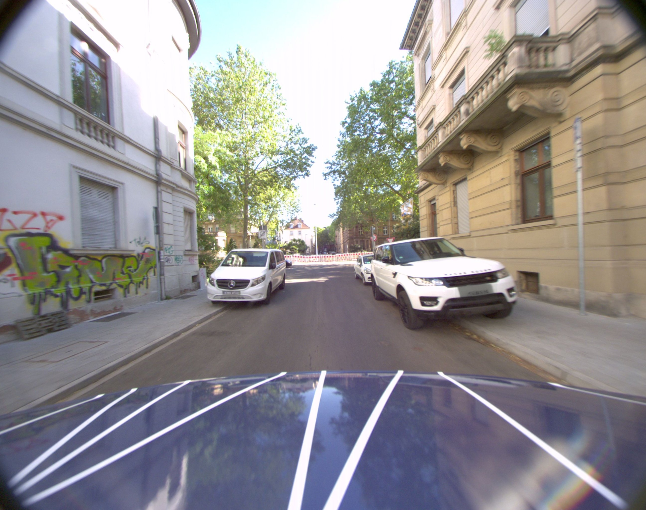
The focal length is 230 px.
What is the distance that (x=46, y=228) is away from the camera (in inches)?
194

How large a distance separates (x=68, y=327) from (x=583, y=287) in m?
10.9

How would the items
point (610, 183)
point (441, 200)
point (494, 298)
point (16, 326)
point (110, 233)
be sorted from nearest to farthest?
point (494, 298) → point (610, 183) → point (16, 326) → point (110, 233) → point (441, 200)

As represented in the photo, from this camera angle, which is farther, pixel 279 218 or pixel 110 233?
pixel 279 218

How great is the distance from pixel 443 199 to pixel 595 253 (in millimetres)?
5999

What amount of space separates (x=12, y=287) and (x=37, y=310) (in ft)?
2.00

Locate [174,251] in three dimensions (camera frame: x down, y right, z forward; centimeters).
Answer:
(-22, -597, 902)

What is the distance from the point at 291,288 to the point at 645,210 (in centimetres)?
1061

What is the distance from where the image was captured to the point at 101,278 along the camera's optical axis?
607 cm

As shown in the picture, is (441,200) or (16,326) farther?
(441,200)

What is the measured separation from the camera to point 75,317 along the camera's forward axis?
211 inches

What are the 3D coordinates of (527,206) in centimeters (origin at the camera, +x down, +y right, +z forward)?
(-137, 546, 609)

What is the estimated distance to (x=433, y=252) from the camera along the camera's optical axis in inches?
245

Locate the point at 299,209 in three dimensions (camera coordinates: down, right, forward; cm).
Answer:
(-949, -482, 4513)

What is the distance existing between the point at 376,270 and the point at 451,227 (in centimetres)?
476

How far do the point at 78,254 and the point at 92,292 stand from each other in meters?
0.99

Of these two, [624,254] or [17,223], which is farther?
[17,223]

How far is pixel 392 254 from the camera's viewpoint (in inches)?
229

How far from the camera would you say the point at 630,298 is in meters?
3.96

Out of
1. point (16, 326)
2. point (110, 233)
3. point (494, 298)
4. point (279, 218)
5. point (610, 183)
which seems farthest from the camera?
point (279, 218)

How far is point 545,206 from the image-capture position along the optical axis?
553cm

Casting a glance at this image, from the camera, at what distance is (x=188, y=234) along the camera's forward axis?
1036 cm

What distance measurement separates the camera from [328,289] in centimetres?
1088
